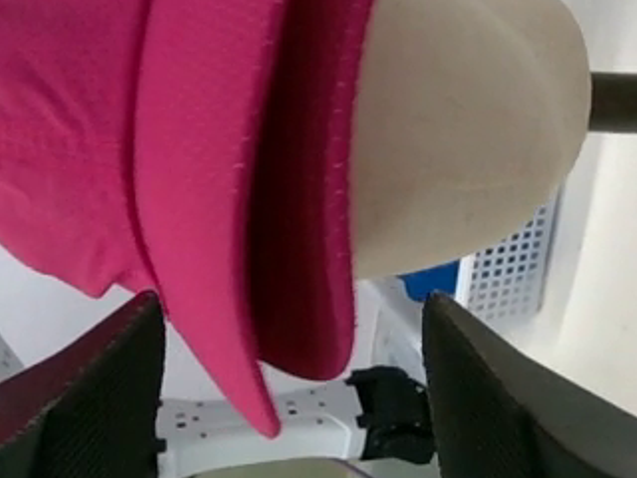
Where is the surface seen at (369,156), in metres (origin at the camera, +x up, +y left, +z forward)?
(0.023, -0.014, 0.212)

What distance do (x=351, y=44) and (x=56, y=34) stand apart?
0.108 metres

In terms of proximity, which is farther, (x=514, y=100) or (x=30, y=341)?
(x=30, y=341)

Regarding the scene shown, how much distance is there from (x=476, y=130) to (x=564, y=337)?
0.507 m

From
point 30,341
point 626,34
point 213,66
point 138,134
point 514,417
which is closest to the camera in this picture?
point 514,417

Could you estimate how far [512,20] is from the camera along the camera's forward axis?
0.247 metres

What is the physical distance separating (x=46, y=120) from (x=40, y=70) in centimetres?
1.6

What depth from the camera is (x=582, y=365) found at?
667 millimetres

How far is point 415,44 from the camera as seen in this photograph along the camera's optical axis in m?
0.214

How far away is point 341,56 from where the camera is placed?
176 mm

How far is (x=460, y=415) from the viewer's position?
11.5 centimetres

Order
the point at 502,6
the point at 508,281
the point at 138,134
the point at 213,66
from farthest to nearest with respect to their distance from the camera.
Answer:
the point at 508,281
the point at 502,6
the point at 138,134
the point at 213,66

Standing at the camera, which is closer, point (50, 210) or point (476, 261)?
point (50, 210)

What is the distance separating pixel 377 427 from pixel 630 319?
263mm

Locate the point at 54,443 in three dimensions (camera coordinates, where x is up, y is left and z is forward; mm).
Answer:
(-22, 28, 83)

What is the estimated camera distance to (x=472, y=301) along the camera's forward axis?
66.0 cm

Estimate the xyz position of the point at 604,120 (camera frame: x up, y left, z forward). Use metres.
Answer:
(0.055, -0.133, 0.362)

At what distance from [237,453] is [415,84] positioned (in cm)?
57.1

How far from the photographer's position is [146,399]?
129 mm

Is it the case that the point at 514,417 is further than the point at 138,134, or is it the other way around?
the point at 138,134

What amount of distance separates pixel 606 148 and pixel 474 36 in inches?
17.40

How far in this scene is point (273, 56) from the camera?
0.183 meters

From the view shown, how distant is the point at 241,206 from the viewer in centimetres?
18.6
